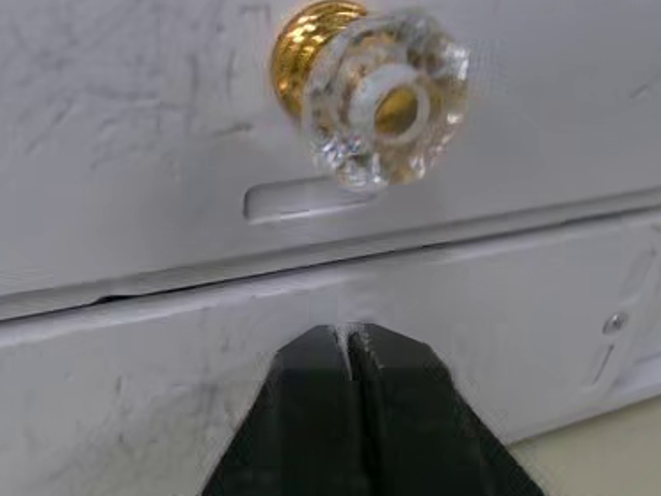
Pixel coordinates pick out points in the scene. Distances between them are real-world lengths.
The straight-line distance between point (599, 427) and point (519, 164) is 9.5 centimetres.
In this image, the depth of point (438, 317) is roughly 11.3 centimetres.
Point (519, 164) has a depth from the camera of 10.1 centimetres.
Measured point to point, point (438, 317) and point (269, 171) are 4.4 centimetres apart.
The camera is separated from point (203, 160) by 7.9 centimetres.
